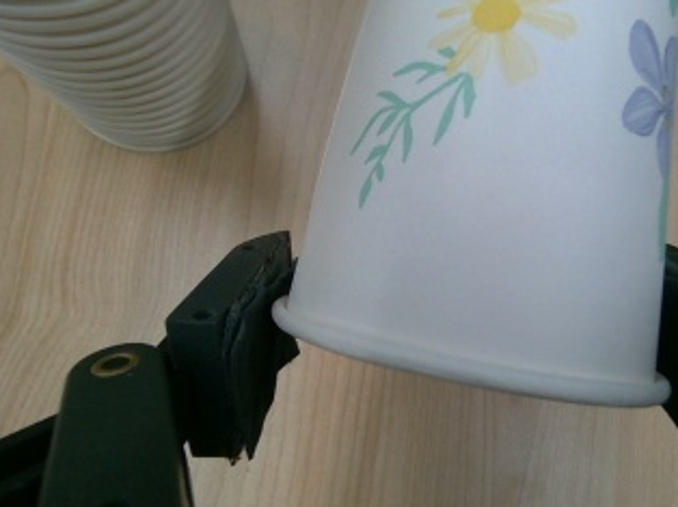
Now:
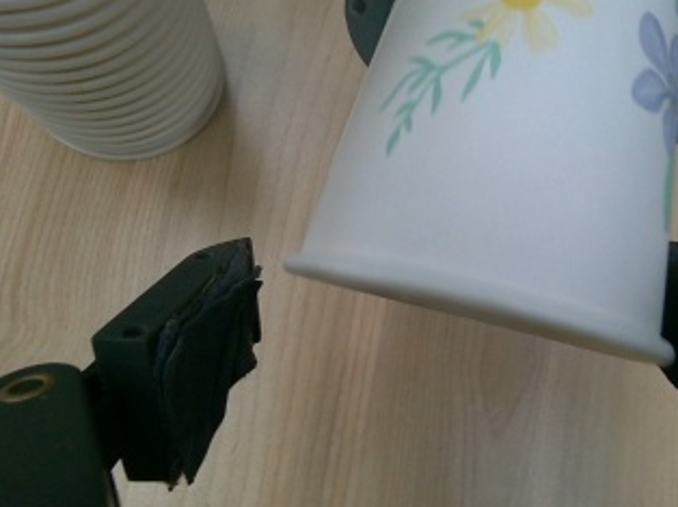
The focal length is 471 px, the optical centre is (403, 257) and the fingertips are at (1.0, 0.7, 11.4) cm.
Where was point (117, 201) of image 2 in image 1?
[152, 190]
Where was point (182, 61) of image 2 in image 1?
[210, 56]
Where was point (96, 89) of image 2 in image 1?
[134, 85]
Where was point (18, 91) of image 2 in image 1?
[64, 88]
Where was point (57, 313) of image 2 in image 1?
[103, 296]
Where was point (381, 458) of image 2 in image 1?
[406, 424]
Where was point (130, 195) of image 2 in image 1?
[164, 184]
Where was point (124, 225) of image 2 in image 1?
[159, 213]
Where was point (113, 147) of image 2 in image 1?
[145, 140]
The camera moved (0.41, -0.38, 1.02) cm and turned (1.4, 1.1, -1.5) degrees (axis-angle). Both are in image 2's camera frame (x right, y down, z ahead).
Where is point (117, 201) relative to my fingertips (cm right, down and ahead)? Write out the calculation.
Same point in image 1: (152, 190)
Lens distortion: small
Without the rotation = (152, 190) rotated by (-1.4, -1.1, 1.5) degrees = (143, 194)
Parallax in x = 143 - 117 = 26 px
Pixels from centre = 143 - 403 = -260 px
Depth = (focal length · move right - pixels from centre · move ahead) / parallax = (471 · 0.41 - (-260) · 1.02) / 26 = (193.11 - (-265.2)) / 26 = 458.31 / 26 = 17.6 cm
Right of the camera = (x - centre x) · depth / focal length = (117 - 403) · 17.6 / 471 = -10.7 cm
Down from the camera = (y - centre y) · depth / focal length = (201 - 257) · 17.6 / 471 = -2.1 cm
From the fingertips = (right, down, depth) - fingertips = (-10.7, -2.1, 17.6) - (1.0, 0.7, 11.4) = (-11.7, -2.8, 6.2) cm
Would the fingertips close on that exact spot? no
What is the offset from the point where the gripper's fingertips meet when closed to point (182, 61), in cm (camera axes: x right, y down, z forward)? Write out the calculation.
Same point in image 1: (210, 56)
Lens distortion: small
Without the rotation = (210, 56) rotated by (-1.4, -1.1, 1.5) degrees = (207, 63)
Parallax in x = 207 - 182 = 25 px
Pixels from centre = 207 - 403 = -196 px
Depth = (focal length · move right - pixels from centre · move ahead) / parallax = (471 · 0.41 - (-196) · 1.02) / 25 = (193.11 - (-199.92)) / 25 = 393.03 / 25 = 15.7 cm
Right of the camera = (x - centre x) · depth / focal length = (182 - 403) · 15.7 / 471 = -7.4 cm
Down from the camera = (y - centre y) · depth / focal length = (61 - 257) · 15.7 / 471 = -6.5 cm
From the fingertips = (right, down, depth) - fingertips = (-7.4, -6.5, 15.7) - (1.0, 0.7, 11.4) = (-8.4, -7.2, 4.3) cm
Would the fingertips close on that exact spot? no
